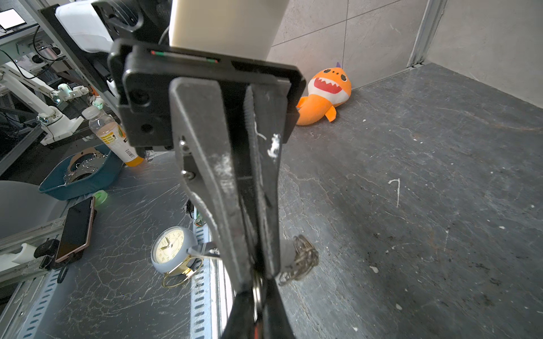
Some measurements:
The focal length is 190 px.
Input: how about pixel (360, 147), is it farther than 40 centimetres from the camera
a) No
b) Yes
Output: b
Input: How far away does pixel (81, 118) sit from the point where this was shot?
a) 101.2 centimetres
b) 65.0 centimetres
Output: a
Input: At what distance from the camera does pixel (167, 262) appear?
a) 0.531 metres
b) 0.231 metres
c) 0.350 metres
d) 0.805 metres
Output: c
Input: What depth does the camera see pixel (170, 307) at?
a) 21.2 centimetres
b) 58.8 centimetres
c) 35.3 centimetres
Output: c
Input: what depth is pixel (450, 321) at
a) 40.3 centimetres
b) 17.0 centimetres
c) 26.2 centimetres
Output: c
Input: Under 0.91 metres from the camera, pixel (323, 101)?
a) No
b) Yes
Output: b
